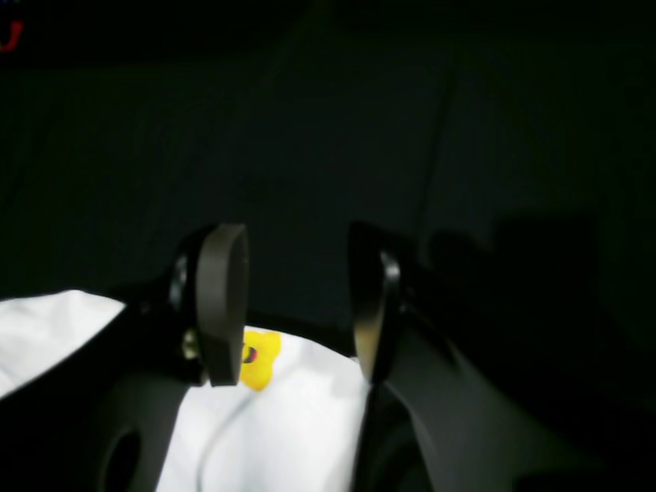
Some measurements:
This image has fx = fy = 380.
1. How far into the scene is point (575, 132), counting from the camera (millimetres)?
241 mm
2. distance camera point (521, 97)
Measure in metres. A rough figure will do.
0.26 m
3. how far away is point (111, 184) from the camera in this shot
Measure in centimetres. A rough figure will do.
36 cm
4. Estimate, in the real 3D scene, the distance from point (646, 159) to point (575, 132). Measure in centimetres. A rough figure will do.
4 cm
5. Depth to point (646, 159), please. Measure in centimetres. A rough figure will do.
23 cm
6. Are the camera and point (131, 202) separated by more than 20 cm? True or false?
true
